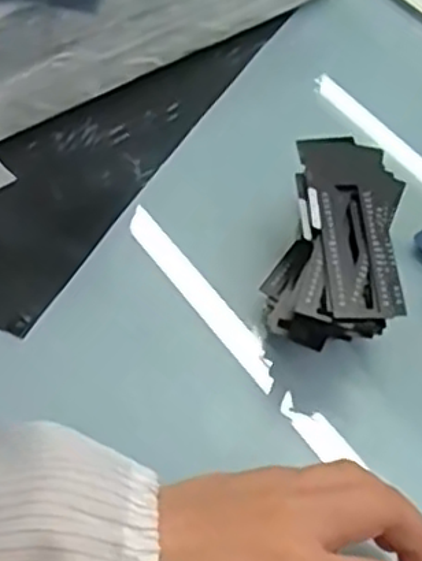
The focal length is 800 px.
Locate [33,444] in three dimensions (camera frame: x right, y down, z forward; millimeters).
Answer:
(-65, 60, 291)

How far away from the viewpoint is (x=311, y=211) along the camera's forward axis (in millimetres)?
382

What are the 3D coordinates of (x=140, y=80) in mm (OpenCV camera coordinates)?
(-43, -122, 488)

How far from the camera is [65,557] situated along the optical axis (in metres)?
0.26

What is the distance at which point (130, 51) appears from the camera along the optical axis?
0.47m

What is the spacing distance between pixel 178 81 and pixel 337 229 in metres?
0.18

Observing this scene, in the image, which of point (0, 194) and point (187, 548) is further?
point (0, 194)

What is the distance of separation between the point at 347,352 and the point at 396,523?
107 millimetres

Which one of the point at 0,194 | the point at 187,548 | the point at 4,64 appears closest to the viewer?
the point at 187,548

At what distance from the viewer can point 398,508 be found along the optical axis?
1.015 ft

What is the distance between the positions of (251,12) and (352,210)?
0.597 feet

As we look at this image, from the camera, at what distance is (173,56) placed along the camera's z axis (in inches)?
19.39

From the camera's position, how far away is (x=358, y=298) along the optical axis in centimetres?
36.0

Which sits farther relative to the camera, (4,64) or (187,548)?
(4,64)

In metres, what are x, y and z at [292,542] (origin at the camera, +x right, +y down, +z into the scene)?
(0.027, 0.089, 0.277)

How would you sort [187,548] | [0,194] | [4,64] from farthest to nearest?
1. [0,194]
2. [4,64]
3. [187,548]

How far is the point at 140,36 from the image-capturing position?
0.46m

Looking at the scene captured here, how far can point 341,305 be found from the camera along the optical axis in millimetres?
354

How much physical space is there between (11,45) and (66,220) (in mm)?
130

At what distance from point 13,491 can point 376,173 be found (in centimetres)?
24.2

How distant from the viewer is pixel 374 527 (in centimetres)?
30.3
